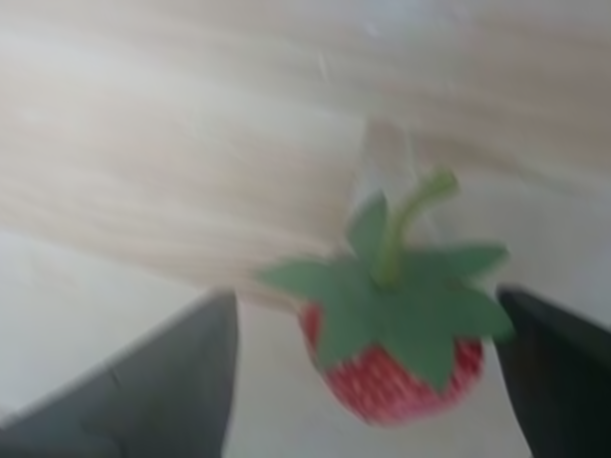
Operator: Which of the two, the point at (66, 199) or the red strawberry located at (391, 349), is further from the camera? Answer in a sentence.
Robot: The point at (66, 199) is more distant.
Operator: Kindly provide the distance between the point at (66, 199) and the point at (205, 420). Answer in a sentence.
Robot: I get 0.07 meters.
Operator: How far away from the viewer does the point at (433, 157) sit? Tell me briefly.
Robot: 0.12 meters.
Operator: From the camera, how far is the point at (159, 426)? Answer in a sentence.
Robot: Its depth is about 0.07 meters.
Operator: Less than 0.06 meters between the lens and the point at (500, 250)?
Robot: No.
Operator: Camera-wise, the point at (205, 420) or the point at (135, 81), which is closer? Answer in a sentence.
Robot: The point at (205, 420) is nearer the lens.
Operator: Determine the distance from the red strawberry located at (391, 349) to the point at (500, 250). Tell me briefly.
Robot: Approximately 0.03 meters.
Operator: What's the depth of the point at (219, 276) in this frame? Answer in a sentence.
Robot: It's roughly 0.13 meters from the lens.
